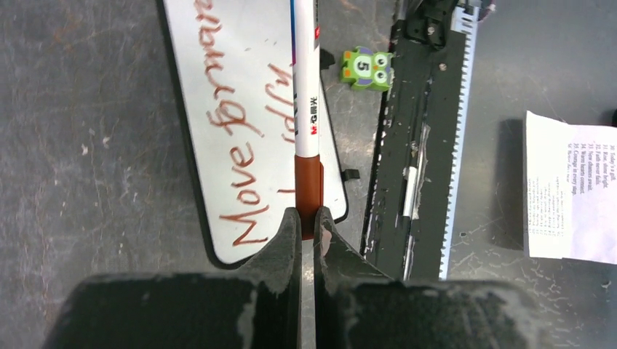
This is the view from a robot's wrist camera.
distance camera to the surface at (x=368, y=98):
17.3 inches
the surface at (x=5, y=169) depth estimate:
13.5 inches
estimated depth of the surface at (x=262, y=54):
12.4 inches
